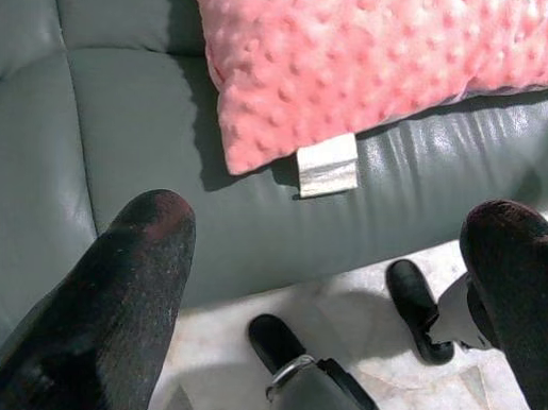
**Question:** How far does the camera sit from the white tag? Roughly is fine.
**Answer:** 31 centimetres

**Question:** Test: the white tag width greater than 8 centimetres? Reply YES or NO.
**Answer:** NO

